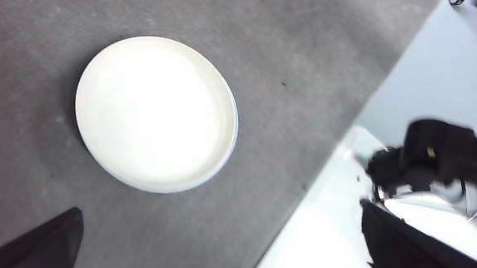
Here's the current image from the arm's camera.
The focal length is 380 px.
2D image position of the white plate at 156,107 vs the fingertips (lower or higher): higher
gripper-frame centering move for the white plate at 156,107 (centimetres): 9.0 left, then 8.0 down
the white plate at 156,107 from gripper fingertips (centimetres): 38.5
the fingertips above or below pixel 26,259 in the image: above
